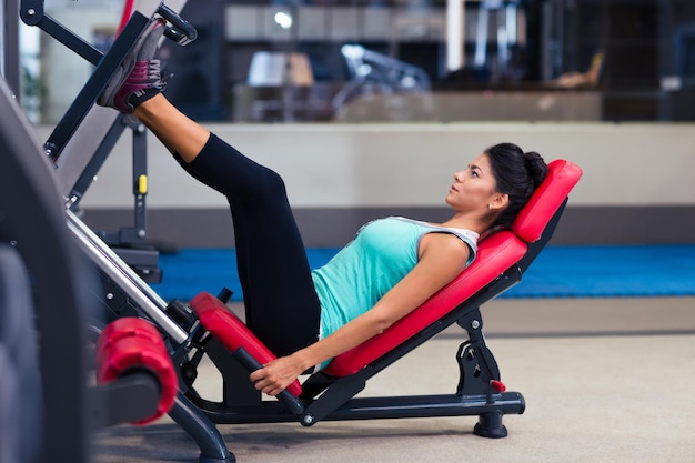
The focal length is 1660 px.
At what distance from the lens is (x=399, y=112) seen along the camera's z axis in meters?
10.9

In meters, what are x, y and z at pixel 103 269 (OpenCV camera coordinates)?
(-0.56, 0.09, 3.78)

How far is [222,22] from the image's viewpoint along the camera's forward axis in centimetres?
1449

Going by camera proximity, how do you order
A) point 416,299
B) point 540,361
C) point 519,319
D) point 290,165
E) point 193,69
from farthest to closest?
point 193,69
point 290,165
point 519,319
point 540,361
point 416,299

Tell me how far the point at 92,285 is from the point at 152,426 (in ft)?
1.37

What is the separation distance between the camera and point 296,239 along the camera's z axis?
150 inches

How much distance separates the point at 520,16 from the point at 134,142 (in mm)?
9078

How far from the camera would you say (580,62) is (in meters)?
15.1

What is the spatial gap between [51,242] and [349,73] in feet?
42.4

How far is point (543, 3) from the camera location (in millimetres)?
15516

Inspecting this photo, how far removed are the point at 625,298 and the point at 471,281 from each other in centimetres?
392

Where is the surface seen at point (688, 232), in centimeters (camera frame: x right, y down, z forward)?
(220, 1, 1069)

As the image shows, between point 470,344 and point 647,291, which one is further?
point 647,291

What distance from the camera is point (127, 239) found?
6916 millimetres

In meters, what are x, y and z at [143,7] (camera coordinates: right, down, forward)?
(-0.62, -0.68, 5.04)

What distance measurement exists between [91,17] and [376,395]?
263 inches

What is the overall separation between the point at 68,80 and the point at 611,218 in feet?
11.8

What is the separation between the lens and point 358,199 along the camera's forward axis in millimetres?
10097

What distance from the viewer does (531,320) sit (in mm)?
6829

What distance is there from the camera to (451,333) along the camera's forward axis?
21.3 feet

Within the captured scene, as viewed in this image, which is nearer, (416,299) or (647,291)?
(416,299)

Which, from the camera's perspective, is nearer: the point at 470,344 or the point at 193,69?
the point at 470,344

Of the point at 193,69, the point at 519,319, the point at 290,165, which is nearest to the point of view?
the point at 519,319
